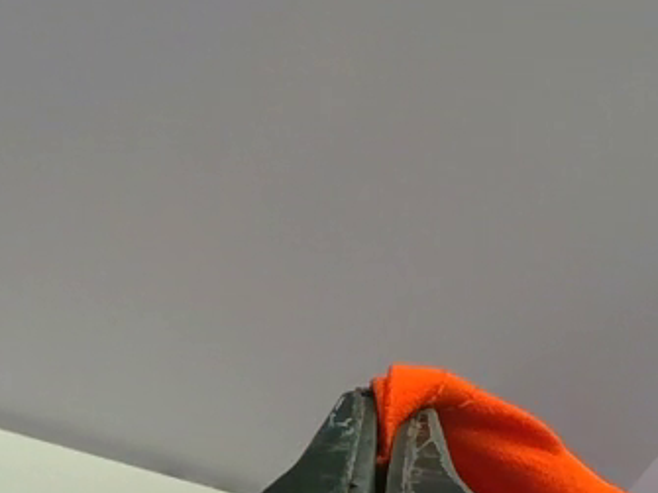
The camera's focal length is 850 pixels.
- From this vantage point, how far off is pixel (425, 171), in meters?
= 0.83
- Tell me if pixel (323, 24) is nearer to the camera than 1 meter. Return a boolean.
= true
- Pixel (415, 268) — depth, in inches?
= 35
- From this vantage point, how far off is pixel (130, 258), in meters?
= 0.82
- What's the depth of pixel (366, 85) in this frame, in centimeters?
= 77
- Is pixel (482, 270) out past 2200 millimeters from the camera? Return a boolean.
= false
